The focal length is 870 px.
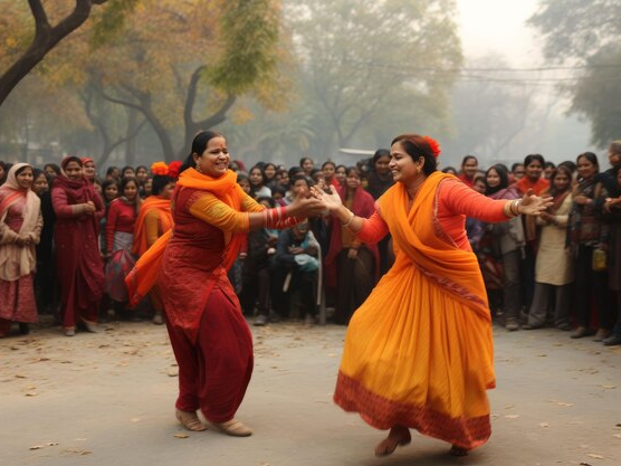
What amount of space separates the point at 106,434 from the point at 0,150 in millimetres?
42397

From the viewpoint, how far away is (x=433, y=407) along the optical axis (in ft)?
16.1

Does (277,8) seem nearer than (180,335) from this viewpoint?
No

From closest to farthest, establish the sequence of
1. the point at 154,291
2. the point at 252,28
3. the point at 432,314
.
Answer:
1. the point at 432,314
2. the point at 154,291
3. the point at 252,28

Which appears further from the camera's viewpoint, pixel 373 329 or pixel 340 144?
pixel 340 144

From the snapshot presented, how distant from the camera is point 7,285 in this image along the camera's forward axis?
943 cm

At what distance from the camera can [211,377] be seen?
5591mm

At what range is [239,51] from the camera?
16845 millimetres

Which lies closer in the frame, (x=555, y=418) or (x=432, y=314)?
(x=432, y=314)

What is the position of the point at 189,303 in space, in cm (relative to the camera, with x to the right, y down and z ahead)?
(-79, 46, 565)

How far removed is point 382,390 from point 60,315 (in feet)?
20.9

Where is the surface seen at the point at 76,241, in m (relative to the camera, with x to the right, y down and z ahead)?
(-2.65, 0.10, 9.86)

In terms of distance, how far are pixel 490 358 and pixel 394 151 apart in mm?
1351

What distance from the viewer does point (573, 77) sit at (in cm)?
4017

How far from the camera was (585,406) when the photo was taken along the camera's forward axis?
6.52 meters

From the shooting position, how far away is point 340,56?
51.5 metres

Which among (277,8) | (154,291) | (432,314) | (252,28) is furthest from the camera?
(277,8)

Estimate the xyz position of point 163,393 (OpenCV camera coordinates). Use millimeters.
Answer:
(-1155, 1265, 6858)

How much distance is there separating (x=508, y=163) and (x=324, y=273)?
69227 millimetres

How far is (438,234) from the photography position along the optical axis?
5138mm

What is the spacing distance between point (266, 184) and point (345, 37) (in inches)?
1591

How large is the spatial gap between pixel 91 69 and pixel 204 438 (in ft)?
90.2

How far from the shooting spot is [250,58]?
55.3 feet
